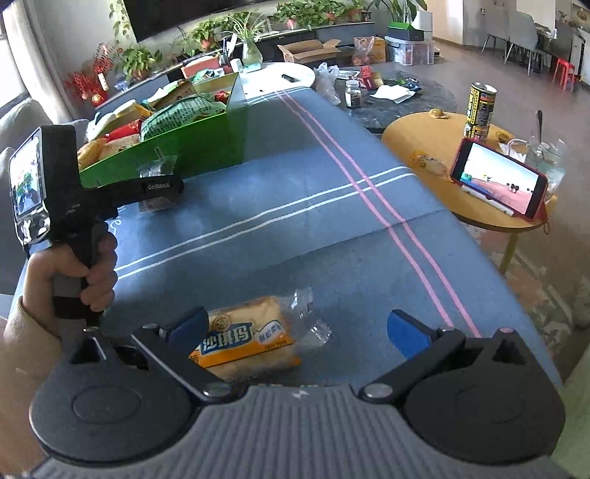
Operator: Pixel column 410, row 440 to pixel column 267, row 125, how far? (Unit: millimeters)
Robot: Around 361 millimeters.
Operator: Depth to pixel column 415, row 180, please. (Unit: millimeters)
Robot: Around 222 millimeters.
Operator: distance pixel column 217, row 331 and pixel column 75, row 314
(Unit: millimeters)
Robot: Around 125 millimeters.
